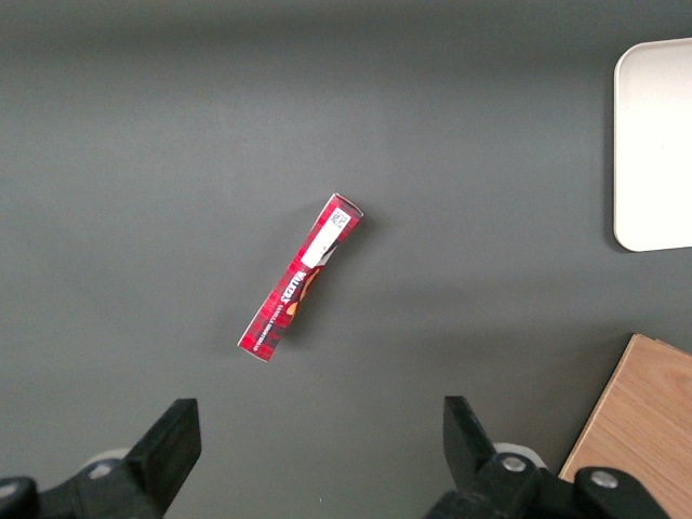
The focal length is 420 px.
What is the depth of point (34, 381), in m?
0.587
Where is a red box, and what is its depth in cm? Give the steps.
Pixel: (301, 278)
Edges: (250, 354), (350, 201)
Apparent span = √((350 - 250)² + (354 - 201)²) = 183 px
Physical span ≈ 21.7 cm
Depth = focal length · physical span / apparent span = 420 · 21.7 / 183 = 49.8 cm
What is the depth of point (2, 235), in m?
0.484
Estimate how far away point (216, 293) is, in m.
0.567
